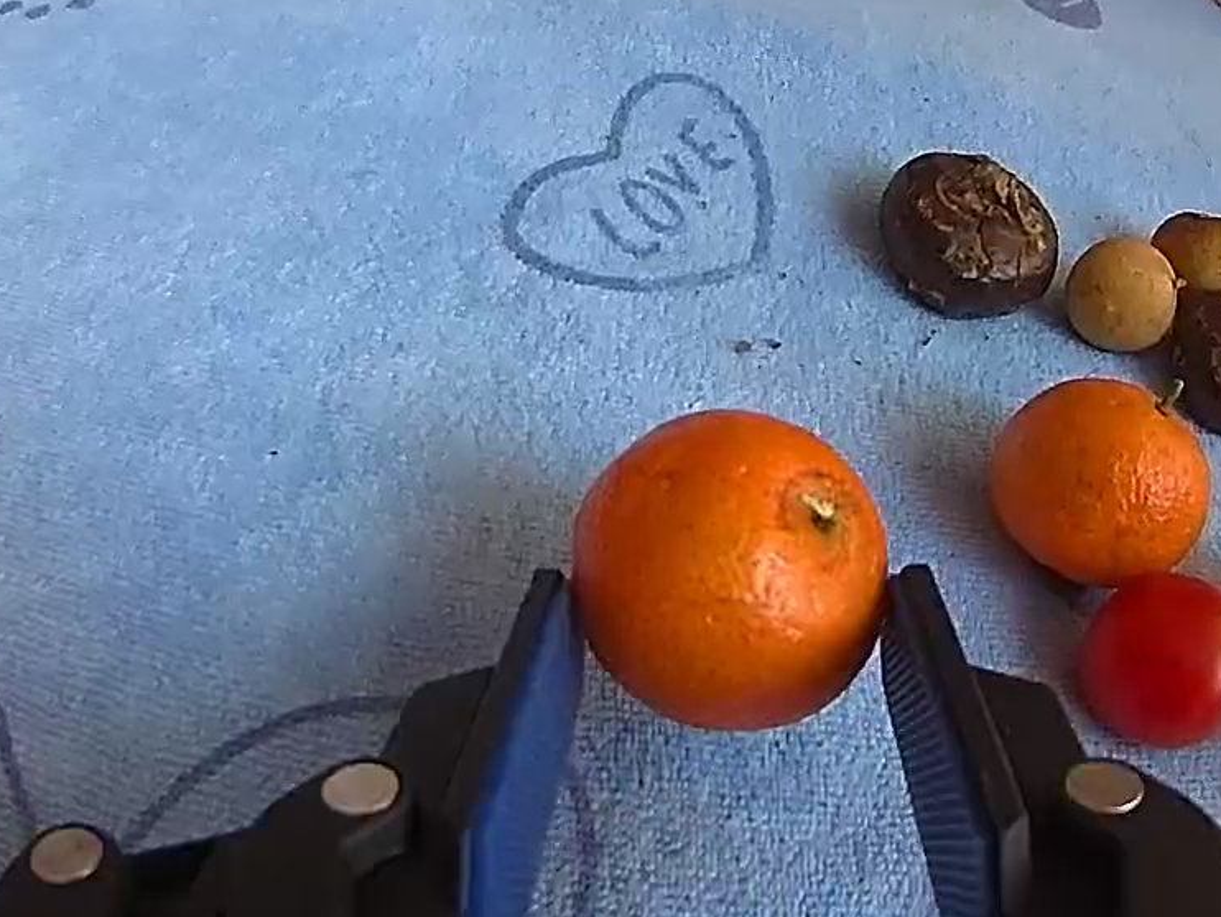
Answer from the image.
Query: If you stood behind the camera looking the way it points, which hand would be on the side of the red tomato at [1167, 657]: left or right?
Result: right
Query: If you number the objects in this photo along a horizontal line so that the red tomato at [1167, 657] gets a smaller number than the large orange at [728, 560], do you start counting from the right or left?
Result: right
